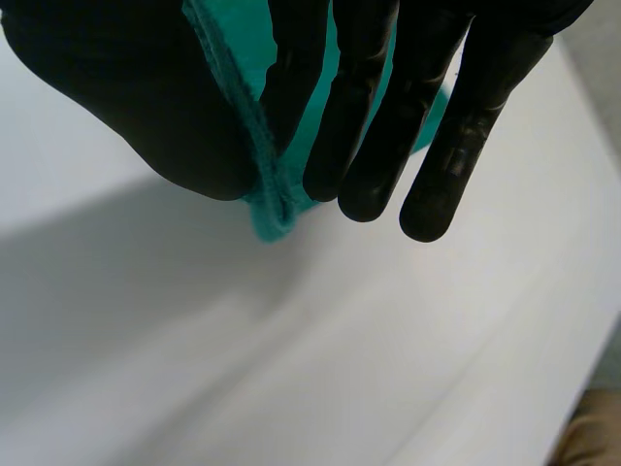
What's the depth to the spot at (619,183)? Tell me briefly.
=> Along the camera's viewing axis, the spot at (619,183) is 62.2 cm out.
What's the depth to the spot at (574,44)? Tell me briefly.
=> Along the camera's viewing axis, the spot at (574,44) is 60.8 cm out.
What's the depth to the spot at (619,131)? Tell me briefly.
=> Along the camera's viewing axis, the spot at (619,131) is 61.0 cm out.
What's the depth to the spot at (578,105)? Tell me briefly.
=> Along the camera's viewing axis, the spot at (578,105) is 60.9 cm out.
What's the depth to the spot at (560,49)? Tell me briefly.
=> Along the camera's viewing axis, the spot at (560,49) is 61.9 cm out.
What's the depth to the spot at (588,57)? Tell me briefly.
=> Along the camera's viewing axis, the spot at (588,57) is 60.2 cm out.
